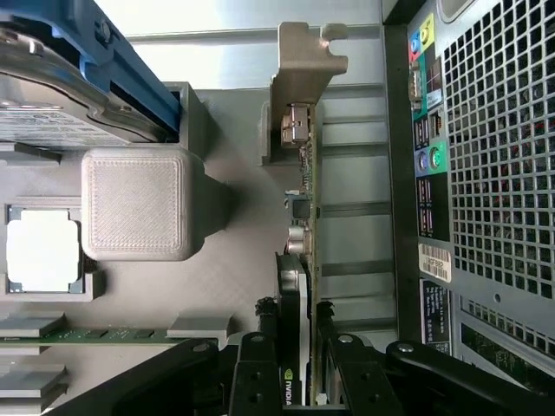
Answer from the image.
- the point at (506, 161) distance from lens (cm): 13
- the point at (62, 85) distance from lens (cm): 10
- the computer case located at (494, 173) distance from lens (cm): 14
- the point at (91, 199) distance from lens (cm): 8
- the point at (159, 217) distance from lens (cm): 8
